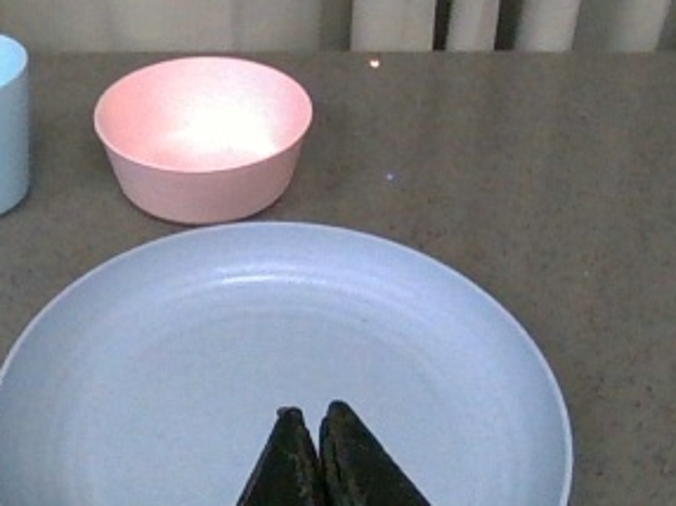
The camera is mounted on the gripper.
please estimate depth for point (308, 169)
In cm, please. About 55.4 cm
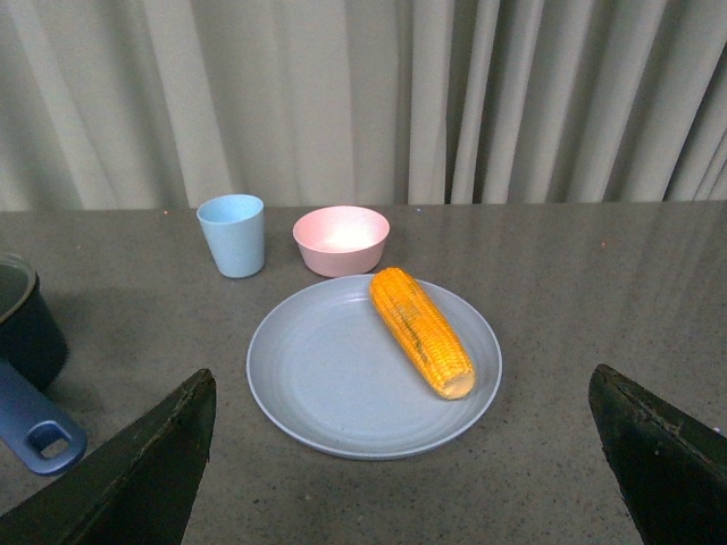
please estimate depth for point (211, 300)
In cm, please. About 51.8 cm
